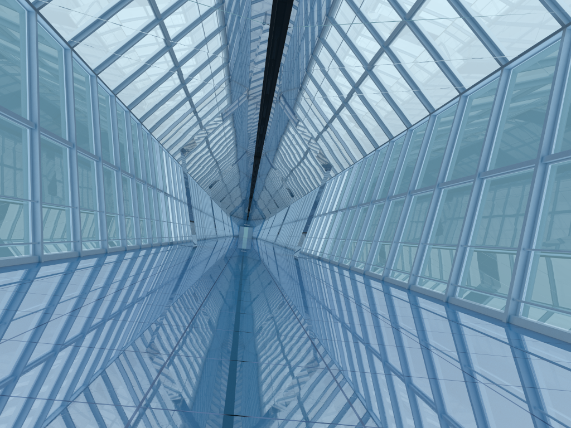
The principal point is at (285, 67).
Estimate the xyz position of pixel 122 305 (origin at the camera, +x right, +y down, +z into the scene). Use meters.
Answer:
(-1.58, 2.31, 4.57)

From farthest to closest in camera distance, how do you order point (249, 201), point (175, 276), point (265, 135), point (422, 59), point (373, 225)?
point (249, 201), point (373, 225), point (265, 135), point (422, 59), point (175, 276)

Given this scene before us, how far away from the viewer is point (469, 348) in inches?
166

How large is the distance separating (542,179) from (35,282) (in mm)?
6854

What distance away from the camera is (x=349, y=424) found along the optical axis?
83.9 inches

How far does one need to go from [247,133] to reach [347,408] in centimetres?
1204

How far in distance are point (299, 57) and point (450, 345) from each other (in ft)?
15.5

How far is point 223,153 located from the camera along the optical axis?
19.6m

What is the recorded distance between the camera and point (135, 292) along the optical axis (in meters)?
5.46

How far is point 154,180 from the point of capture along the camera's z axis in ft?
65.3

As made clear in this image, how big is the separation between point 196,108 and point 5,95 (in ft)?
86.5

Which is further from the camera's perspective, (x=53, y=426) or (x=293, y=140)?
(x=293, y=140)

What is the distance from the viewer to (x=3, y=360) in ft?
8.27

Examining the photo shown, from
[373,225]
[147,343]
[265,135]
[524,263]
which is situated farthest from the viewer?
[373,225]

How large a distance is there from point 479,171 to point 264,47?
15.8ft

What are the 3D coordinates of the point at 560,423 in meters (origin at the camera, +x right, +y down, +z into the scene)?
(1.42, 1.84, 2.44)

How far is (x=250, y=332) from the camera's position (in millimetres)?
3888

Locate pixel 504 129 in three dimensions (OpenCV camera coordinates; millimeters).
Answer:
(16862, 4783, 36372)

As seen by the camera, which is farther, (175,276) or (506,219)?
(506,219)

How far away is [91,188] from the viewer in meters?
25.9

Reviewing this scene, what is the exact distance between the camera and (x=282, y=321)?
4.59m

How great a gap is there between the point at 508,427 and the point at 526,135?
39.0m

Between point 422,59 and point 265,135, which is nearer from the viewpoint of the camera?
point 422,59
